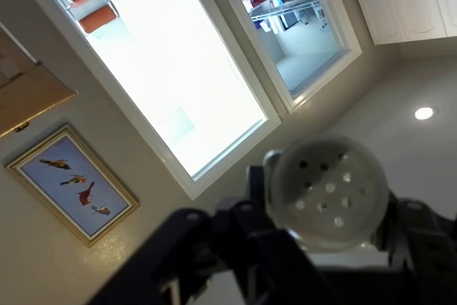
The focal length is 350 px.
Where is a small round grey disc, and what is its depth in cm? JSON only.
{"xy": [328, 197], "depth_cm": 13.5}
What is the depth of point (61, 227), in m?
2.013
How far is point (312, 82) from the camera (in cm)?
302.3
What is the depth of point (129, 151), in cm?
216.7
